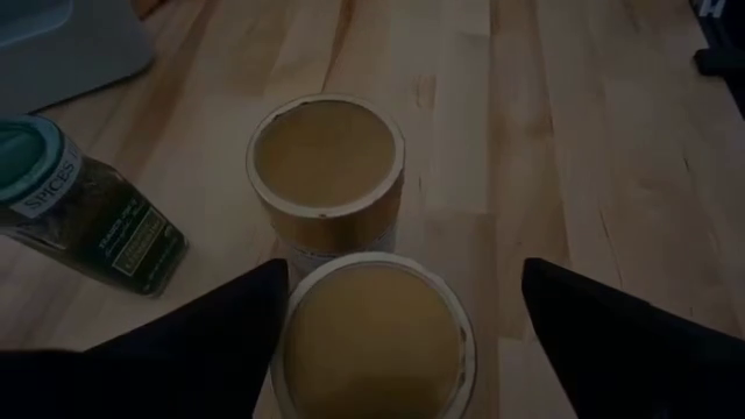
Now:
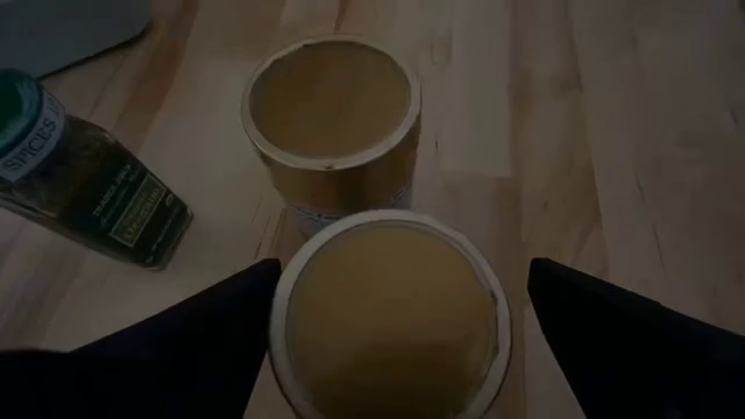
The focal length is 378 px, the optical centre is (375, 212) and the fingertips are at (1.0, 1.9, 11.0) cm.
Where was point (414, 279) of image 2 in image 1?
[395, 318]
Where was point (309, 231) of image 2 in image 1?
[301, 265]
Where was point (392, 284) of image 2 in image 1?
[376, 322]
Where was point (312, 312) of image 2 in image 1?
[307, 345]
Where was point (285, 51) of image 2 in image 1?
[285, 108]
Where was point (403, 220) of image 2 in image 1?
[387, 261]
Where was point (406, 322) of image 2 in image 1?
[387, 356]
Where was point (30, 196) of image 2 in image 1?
[43, 230]
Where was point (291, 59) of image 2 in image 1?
[290, 116]
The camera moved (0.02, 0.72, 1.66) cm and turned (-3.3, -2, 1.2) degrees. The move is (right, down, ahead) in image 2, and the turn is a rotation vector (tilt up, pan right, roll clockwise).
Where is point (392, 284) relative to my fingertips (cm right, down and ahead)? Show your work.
Match in image 1: (376, 322)
Lens distortion: small
Corrected for the turn = (376, 322) rotated by (3.3, 2, -1.2) degrees = (391, 299)
Shift in y = 299 − 284 = 15 px
Pixels from centre = 299 − 212 = 87 px
Depth = (focal length × move down − pixels from centre × move ahead) / shift = (378 × 0.72 − 87 × 1.66) / 15 = (272.16 − 144.42) / 15 = 127.74 / 15 = 8.5 cm
Right of the camera = (x − centre x) × depth / focal length = (392 − 375) × 8.5 / 378 = 0.4 cm
Down from the camera = (y − centre y) × depth / focal length = (284 − 212) × 8.5 / 378 = 1.6 cm
Offset = (right, down, depth) − fingertips = (0.4, 1.6, 8.5) − (1.0, 1.9, 11.0) = (-0.6, -0.3, -2.5) cm
Between the fingers? maybe
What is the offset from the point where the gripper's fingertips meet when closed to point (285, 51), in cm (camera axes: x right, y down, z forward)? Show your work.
Match in image 1: (285, 108)
Lens distortion: small
Corrected for the turn = (285, 108) rotated by (3.3, 2, -1.2) degrees = (295, 87)
Shift in y = 87 − 51 = 36 px
Pixels from centre = 87 − 212 = -125 px
Depth = (focal length × move down − pixels from centre × move ahead) / shift = (378 × 0.72 − (-125) × 1.66) / 36 = (272.16 − (-207.5)) / 36 = 479.66 / 36 = 13.3 cm
Right of the camera = (x − centre x) × depth / focal length = (285 − 375) × 13.3 / 378 = -3.2 cm
Down from the camera = (y − centre y) × depth / focal length = (51 − 212) × 13.3 / 378 = -5.7 cm
Offset = (right, down, depth) − fingertips = (-3.2, -5.7, 13.3) − (1.0, 1.9, 11.0) = (-4.2, -7.6, 2.3) cm
Between the fingers? no
